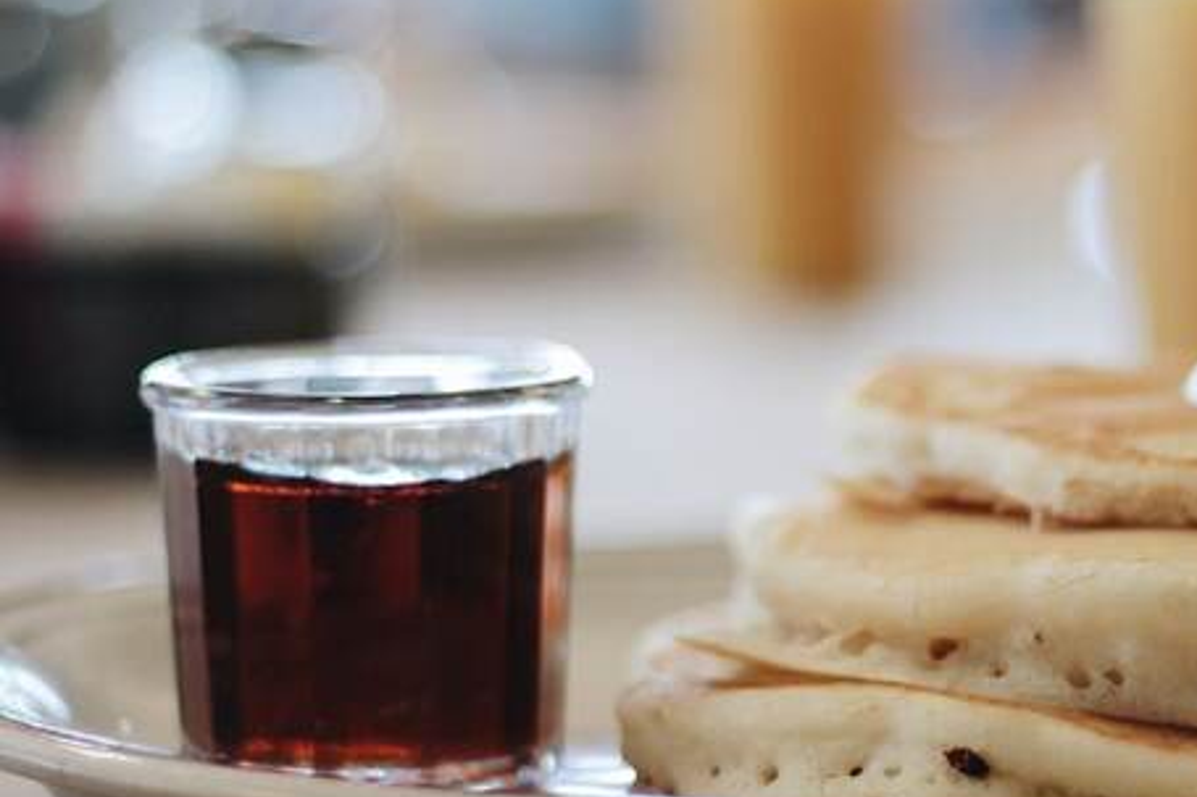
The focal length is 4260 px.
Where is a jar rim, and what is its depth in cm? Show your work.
Location: (366, 374)
Edges: (140, 380), (587, 369)
Size in pixels = sqrt((587 - 140)^2 + (380 - 369)^2) = 447 px
Real size: about 5.4 cm
Distance = focal length * real size / size in pixels = 4260 * 5.4 / 447 = 51.5 cm
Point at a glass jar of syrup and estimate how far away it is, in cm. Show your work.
Location: (372, 551)
Edges: (330, 345), (414, 782)
Size in pixels = sqrt((414 - 330)^2 + (782 - 345)^2) = 445 px
Real size: about 5.1 cm
Distance = focal length * real size / size in pixels = 4260 * 5.1 / 445 = 48.8 cm
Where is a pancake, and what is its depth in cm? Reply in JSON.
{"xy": [1174, 627], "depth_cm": 43.3}
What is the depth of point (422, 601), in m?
0.49
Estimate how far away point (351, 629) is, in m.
0.48
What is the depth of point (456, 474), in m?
0.49
